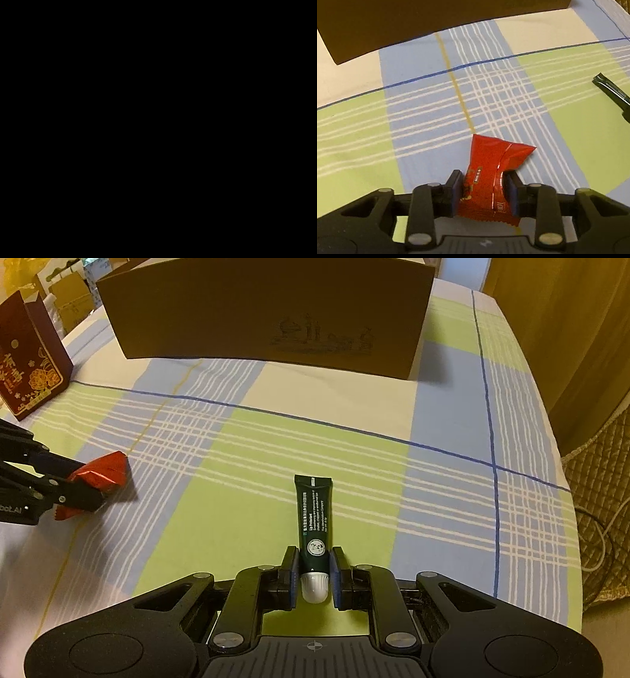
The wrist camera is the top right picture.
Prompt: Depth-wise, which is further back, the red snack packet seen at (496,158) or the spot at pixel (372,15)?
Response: the spot at pixel (372,15)

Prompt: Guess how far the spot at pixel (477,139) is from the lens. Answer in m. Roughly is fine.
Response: 0.17 meters

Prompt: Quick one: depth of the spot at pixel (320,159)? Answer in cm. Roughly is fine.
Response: 17 centimeters

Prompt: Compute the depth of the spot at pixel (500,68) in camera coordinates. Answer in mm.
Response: 226 millimeters

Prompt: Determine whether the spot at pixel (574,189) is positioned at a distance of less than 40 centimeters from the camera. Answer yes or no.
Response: yes

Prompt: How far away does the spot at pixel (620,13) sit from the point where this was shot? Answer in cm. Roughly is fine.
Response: 32 centimeters

